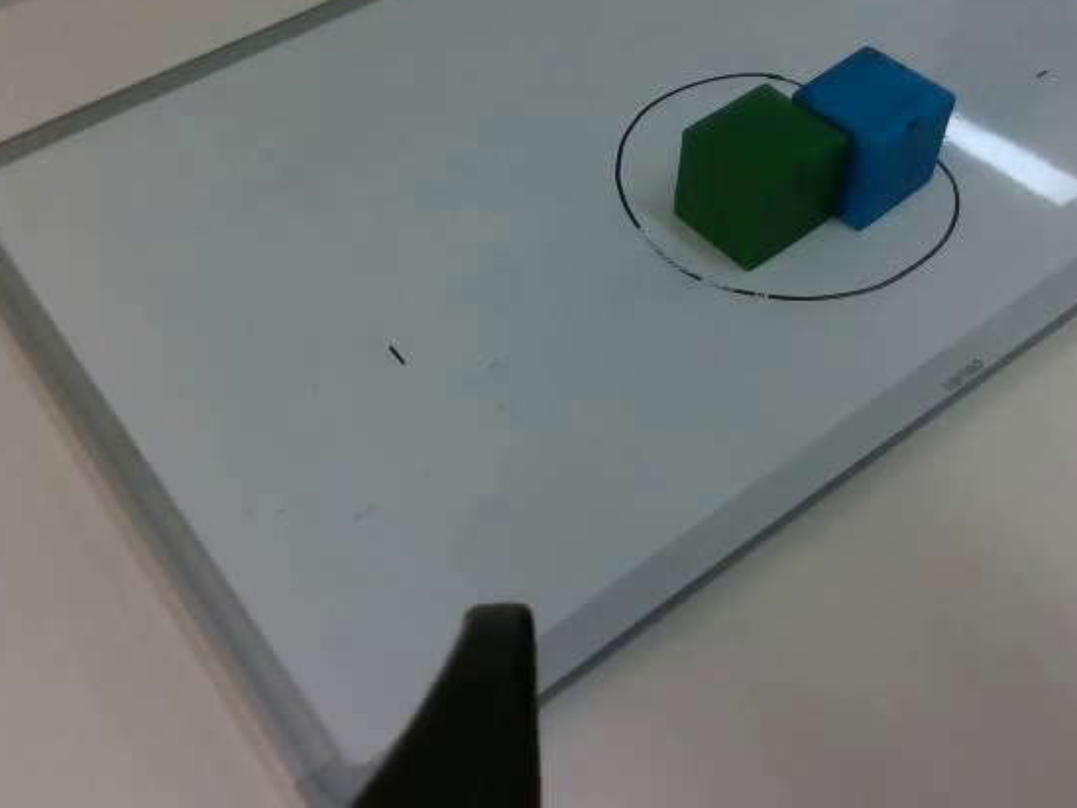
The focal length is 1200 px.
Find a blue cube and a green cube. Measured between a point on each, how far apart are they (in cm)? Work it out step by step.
Blue cube: at (877, 132), depth ≈ 50.9 cm
Green cube: at (759, 177), depth ≈ 49.7 cm
Gap in the image plane ≈ 5.6 cm
Depth gap = 50.9 − 49.7 = 1.2 cm
Total distance = √(gap in the image plane² + depth gap²) = √(5.6² + 1.2²) = 5.7 cm
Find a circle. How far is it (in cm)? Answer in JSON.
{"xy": [667, 248], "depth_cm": 53.8}
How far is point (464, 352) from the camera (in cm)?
50.3
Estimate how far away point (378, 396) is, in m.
0.49
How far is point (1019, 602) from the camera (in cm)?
42.2
